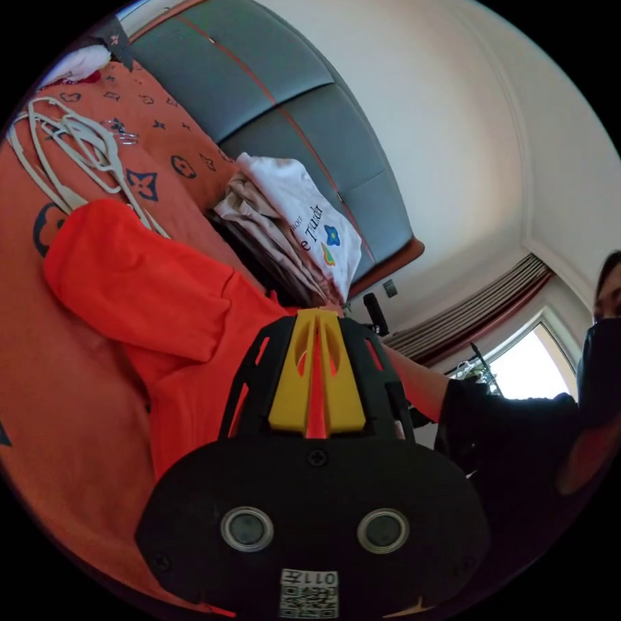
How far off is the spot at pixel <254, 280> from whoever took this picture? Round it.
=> 13 inches
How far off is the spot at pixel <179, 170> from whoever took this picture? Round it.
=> 9 inches
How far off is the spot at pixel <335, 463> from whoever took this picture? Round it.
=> 2 inches
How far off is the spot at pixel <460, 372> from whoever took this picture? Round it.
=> 35 inches
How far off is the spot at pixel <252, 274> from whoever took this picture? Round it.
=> 13 inches
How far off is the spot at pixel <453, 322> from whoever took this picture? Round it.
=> 48 inches
